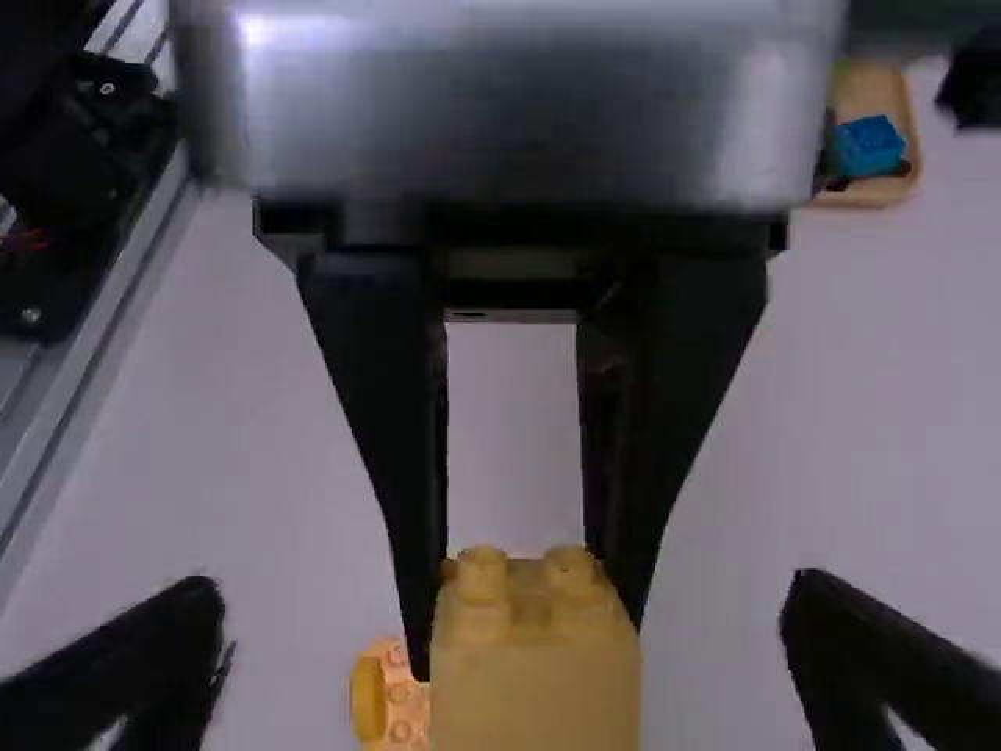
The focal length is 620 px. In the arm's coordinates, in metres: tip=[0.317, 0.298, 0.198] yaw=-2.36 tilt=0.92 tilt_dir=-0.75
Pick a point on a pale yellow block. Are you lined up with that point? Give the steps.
Pale yellow block: pixel (537, 661)
Going straight down, the gripper lands at: (507, 607)
Error right in the image: about 0.005 m
Error up in the image: about -0.008 m
Image right, in the arm's axes = (cos(yaw), sin(yaw)) = (cos(-2.36), sin(-2.36)) = (-0.710, -0.704)
Image up, in the arm's axes = (-sin(yaw), cos(yaw)) = (0.704, -0.710)
Move = error right * image right + error up * image up = 0.005 * (-0.710, -0.704) + (-0.008) * (0.704, -0.710) = (-0.009, 0.002) m
Goal = tip + move = (0.317, 0.298) + (-0.009, 0.002) = (0.308, 0.300) m
Length of the move = sqrt((-0.009)^2 + 0.002^2) = 0.009 m
Lined up (within 0.02 m)? 0.009 < 0.02, so yes
